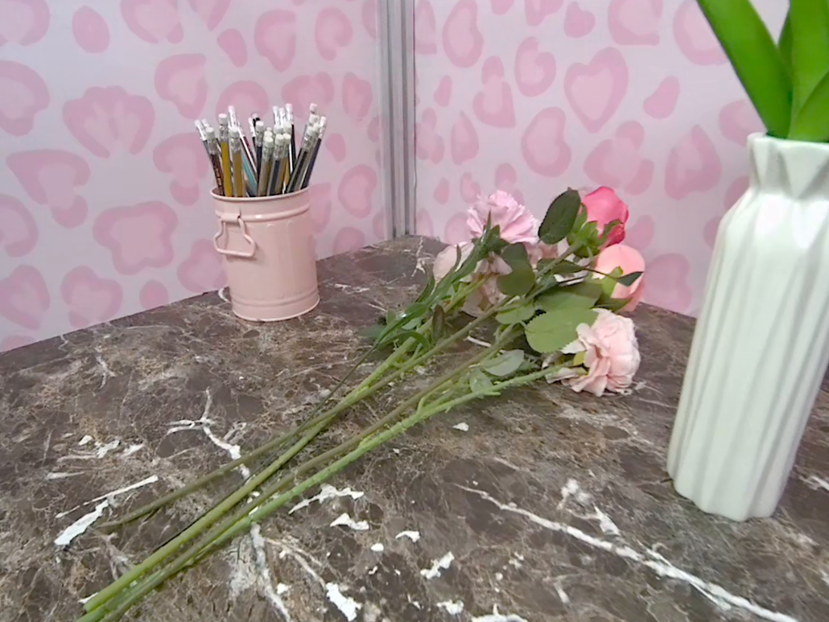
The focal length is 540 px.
(1) Would choosing the pink cup at 265,240 be an error if the request was for whichever of the pink cup at 265,240 and the white vase at 790,247 is further right in the image?
Solution: yes
(2) Towing the white vase at 790,247 and the pink cup at 265,240 away from the lens together, is the pink cup at 265,240 the trailing one?
Solution: no
(3) For someone facing the lens head-on, which arm, right or left, would have to reach across their body to touch the pink cup at 265,240?
Solution: left
(4) Suppose a robot must pull the white vase at 790,247, not push it, so it ends up further off-centre in the image. Which side of the white vase at 790,247 should the gripper hold, right or left?
Solution: right
